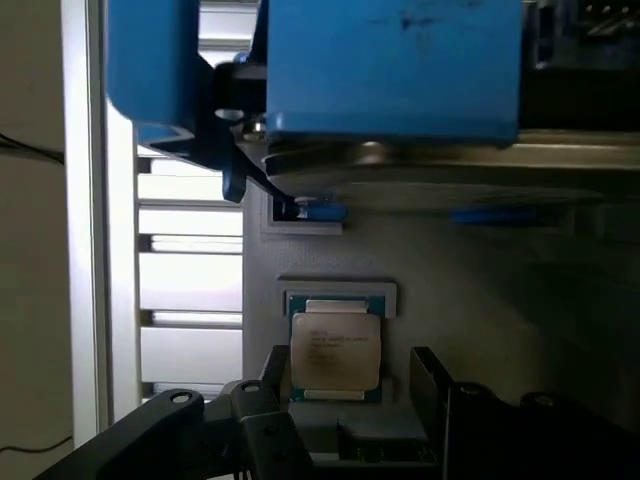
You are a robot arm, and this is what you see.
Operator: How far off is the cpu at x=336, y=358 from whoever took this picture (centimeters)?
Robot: around 18.1 centimeters
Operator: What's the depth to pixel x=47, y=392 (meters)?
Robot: around 1.044 meters
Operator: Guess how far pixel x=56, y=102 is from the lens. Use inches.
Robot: around 39.4 inches
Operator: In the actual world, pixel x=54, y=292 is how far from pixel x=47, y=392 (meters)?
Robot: around 0.274 meters
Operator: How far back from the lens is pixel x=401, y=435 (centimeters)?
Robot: around 20.1 centimeters
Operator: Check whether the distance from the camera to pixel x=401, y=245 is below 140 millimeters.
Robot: nope
